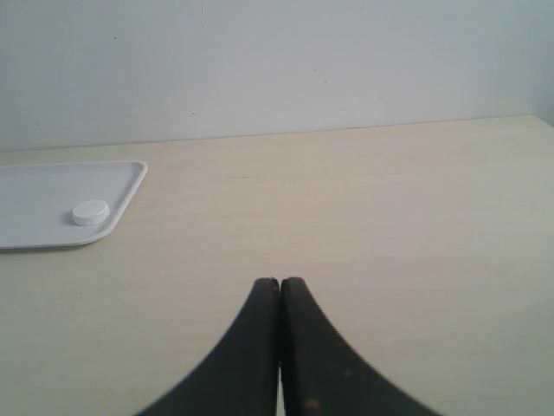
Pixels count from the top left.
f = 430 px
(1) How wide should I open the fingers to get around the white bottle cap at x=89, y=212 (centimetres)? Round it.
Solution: Looks like 4 cm.
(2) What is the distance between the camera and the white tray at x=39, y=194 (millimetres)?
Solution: About 570 mm.
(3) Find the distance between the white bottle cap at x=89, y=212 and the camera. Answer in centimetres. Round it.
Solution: The depth is 52 cm.
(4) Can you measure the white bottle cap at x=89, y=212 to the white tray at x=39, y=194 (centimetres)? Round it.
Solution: Estimated: 11 cm.
